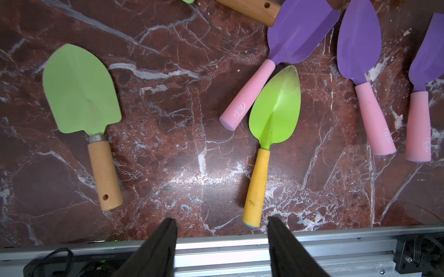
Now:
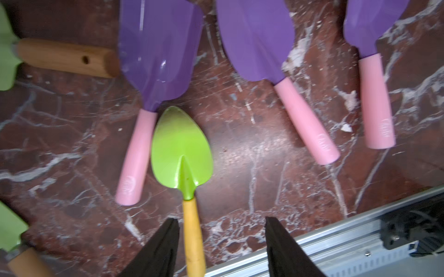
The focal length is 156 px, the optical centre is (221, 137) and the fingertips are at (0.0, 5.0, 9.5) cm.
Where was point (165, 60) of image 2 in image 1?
[295, 34]
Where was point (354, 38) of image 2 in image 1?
[413, 76]
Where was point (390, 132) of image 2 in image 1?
[429, 149]
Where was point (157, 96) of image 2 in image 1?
[280, 57]
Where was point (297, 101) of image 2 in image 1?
[373, 100]
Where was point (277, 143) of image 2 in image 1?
[341, 133]
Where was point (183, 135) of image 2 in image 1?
[284, 93]
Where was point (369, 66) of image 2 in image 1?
[420, 98]
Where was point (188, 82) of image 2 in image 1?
[307, 56]
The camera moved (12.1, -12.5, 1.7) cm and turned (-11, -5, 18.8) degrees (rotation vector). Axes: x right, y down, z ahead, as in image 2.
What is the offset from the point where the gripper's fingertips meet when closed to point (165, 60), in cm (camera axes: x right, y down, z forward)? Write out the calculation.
Match in image 1: (295, 34)
Lens distortion: small
With the camera's turn undone = (295, 34) rotated by (11, 5, -18.8) degrees = (276, -49)
Disparity in x = 276 - 165 = 111 px
Pixels from centre = 276 - 221 = 55 px
Depth = (focal length × move right - pixels from centre × move ahead) / disparity = (156 × 12.1 - 55 × 1.7) / 111 = (1887.6 - 93.5) / 111 = 1794.1 / 111 = 16.2 cm
Right of the camera ≈ -5.8 cm
Down from the camera ≈ -7.6 cm
Offset = (right, down, depth) - fingertips = (-5.8, -7.6, 16.2) - (0.0, 5.0, 9.5) = (-5.8, -12.6, 6.7) cm
Would closing now pinch that exact spot? no
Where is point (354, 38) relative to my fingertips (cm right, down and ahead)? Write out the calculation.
Match in image 1: (413, 76)
Lens distortion: small
With the camera's turn undone = (413, 76) rotated by (11, 5, -18.8) degrees = (442, -56)
Disparity in y = -56 - 38 = -94 px
Pixels from centre = -56 - 137 = -193 px
Depth = (focal length × move down - pixels from centre × move ahead) / disparity = (156 × (-12.5) - (-193) × 1.7) / (-94) = (-1950 - (-328.1)) / (-94) = -1621.9 / (-94) = 17.3 cm
Right of the camera ≈ 14.9 cm
Down from the camera ≈ -10.4 cm
Offset = (right, down, depth) - fingertips = (14.9, -10.4, 17.3) - (0.0, 5.0, 9.5) = (14.9, -15.4, 7.8) cm
Would closing now pinch that exact spot? no
